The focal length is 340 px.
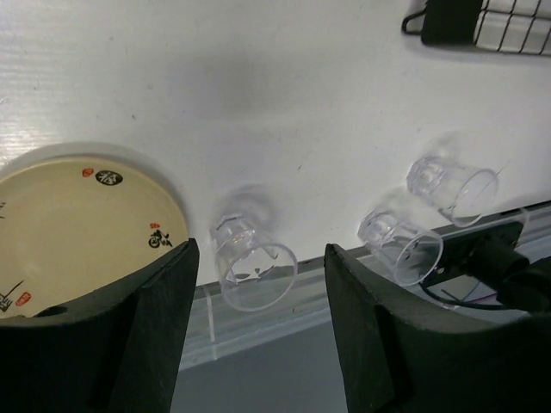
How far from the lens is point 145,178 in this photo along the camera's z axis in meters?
0.247

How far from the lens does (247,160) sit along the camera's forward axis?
294 mm

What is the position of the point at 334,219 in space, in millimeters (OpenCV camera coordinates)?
(65, 12, 367)

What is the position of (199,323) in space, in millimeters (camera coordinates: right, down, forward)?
(-77, 118, 346)

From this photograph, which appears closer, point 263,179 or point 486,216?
point 263,179

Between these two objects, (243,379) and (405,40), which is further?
(243,379)

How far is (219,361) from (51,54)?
0.331 m

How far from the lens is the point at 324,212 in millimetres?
356

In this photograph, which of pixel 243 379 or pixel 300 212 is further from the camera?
pixel 243 379

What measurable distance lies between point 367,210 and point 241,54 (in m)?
0.218

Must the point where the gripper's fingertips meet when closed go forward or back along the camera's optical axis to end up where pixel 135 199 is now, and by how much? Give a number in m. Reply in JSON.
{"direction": "forward", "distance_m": 0.111}

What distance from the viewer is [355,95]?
0.311 m

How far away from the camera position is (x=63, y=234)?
25.1 centimetres

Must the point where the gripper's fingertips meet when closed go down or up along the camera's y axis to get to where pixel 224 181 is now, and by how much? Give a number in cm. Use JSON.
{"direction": "up", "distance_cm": 4.1}

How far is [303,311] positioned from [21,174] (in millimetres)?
313

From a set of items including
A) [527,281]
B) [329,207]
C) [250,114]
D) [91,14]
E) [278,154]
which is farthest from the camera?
[527,281]

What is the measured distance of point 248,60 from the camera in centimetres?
25.8

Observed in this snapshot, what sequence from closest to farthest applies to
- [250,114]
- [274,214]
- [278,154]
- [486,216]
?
1. [250,114]
2. [278,154]
3. [274,214]
4. [486,216]

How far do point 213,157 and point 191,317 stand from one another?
16.6cm

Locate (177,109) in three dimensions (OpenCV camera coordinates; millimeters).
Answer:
(-72, -74, 252)

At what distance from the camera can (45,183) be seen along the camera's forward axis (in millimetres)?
227

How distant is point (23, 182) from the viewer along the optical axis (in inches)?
8.65

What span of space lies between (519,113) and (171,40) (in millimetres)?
428

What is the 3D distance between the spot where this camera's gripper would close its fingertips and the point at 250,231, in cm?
16.6

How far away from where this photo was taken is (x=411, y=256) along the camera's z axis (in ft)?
1.158

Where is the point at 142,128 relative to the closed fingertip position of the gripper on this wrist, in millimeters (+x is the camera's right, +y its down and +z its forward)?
(-91, -77, 98)

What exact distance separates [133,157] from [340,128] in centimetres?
18.5
